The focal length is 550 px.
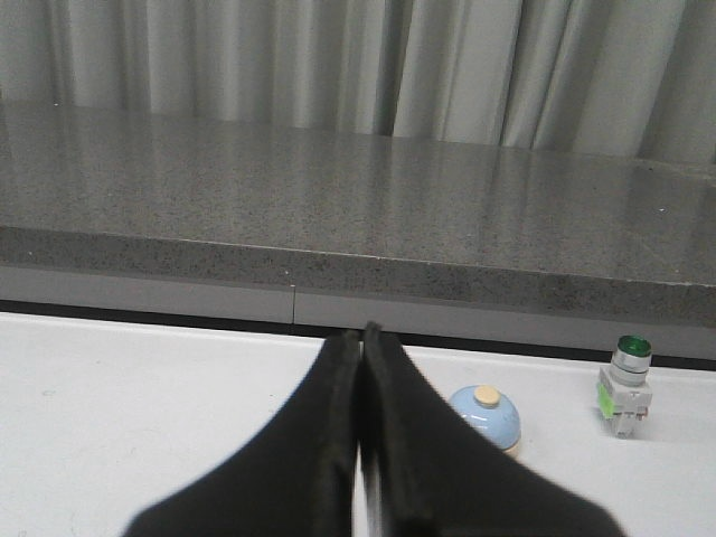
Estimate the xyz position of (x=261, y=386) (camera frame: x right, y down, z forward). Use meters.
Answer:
(-0.085, 0.124, 0.477)

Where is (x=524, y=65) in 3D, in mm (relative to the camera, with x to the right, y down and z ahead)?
(313, -337, 1045)

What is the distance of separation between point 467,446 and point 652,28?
1169mm

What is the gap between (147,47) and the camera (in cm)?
104.9

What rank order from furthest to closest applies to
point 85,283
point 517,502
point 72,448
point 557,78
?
1. point 557,78
2. point 85,283
3. point 72,448
4. point 517,502

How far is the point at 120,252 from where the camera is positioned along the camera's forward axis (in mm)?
522

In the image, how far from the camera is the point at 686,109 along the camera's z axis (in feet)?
3.607

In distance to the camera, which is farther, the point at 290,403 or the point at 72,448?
the point at 72,448

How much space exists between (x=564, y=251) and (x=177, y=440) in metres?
0.410

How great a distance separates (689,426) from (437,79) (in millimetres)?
789

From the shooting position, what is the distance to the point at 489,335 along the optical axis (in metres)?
0.562

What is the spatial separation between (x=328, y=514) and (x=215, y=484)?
14mm

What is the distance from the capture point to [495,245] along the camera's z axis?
1.877ft

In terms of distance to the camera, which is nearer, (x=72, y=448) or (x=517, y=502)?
(x=517, y=502)

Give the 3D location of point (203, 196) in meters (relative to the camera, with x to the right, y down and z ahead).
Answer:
(-0.183, -0.055, 0.644)

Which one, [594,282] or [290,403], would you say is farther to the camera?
[594,282]

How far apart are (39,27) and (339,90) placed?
591mm

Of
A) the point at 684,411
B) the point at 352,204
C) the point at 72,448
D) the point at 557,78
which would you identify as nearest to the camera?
the point at 72,448

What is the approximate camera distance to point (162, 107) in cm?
109.1

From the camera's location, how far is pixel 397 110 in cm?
108.8

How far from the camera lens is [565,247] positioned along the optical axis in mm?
582

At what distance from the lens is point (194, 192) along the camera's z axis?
650 mm

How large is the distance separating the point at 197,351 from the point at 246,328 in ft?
0.206
